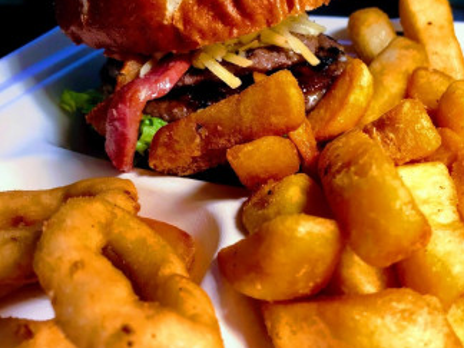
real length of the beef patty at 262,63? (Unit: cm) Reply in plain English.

Maybe 9.8 cm.

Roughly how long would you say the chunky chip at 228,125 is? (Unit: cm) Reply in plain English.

It comes to about 6.2 cm.

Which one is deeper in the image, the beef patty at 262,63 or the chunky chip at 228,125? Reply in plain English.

The more distant is the beef patty.

